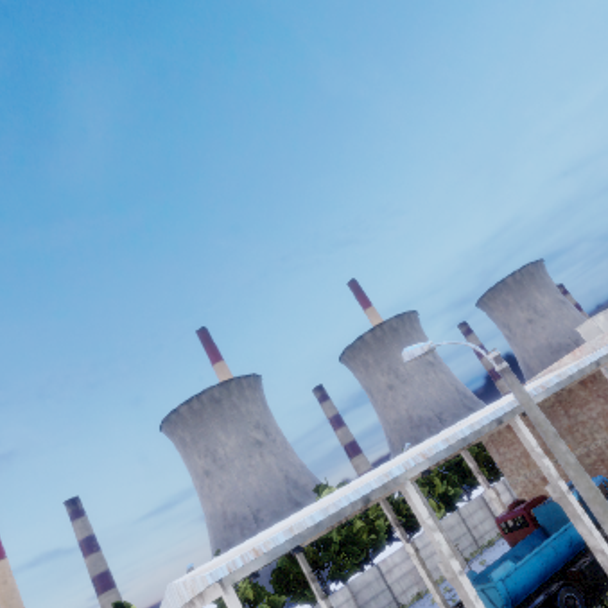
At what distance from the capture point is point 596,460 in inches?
1151

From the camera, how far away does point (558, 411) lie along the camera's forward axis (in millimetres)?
30374

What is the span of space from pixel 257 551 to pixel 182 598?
17.9 feet

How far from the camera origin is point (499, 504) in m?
35.2

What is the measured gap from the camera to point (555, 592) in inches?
880

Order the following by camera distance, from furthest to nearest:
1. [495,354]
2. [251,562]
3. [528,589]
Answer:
[528,589] → [251,562] → [495,354]

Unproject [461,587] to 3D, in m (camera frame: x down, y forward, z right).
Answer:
(9.35, 18.62, 5.25)

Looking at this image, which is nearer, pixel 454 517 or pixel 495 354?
pixel 495 354

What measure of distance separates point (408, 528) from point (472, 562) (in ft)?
24.5

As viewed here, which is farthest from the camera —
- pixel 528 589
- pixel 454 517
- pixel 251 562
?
pixel 454 517

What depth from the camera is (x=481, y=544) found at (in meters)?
47.9

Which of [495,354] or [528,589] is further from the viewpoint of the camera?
[528,589]

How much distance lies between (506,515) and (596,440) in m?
6.21

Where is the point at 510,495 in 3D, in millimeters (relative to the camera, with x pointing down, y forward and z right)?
(17398, 51221, 18804)

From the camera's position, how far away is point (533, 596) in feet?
73.4

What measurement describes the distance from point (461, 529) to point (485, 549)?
237cm

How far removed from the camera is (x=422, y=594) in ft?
144

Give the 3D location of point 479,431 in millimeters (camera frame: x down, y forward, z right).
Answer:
(4858, 21630, 6749)

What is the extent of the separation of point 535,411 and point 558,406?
2135cm

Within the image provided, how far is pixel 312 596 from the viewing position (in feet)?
142

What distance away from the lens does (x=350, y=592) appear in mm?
42519

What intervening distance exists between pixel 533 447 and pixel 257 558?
39.0 feet
